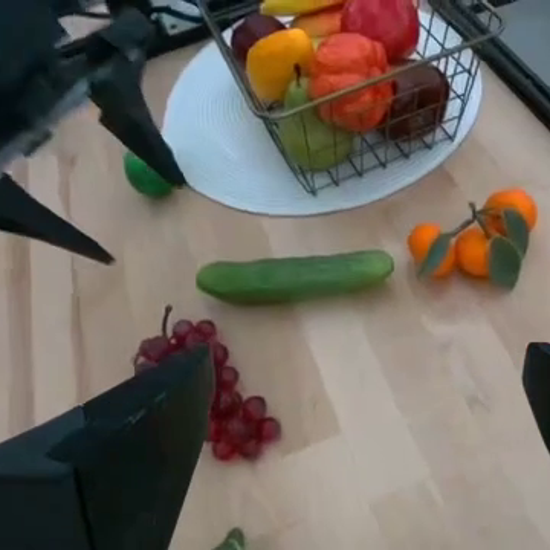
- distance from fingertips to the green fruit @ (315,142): 380 mm
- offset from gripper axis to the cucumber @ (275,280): left 47 mm / down 88 mm
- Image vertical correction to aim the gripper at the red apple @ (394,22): up
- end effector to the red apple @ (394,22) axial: 427 mm
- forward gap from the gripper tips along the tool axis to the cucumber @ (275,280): 282 mm
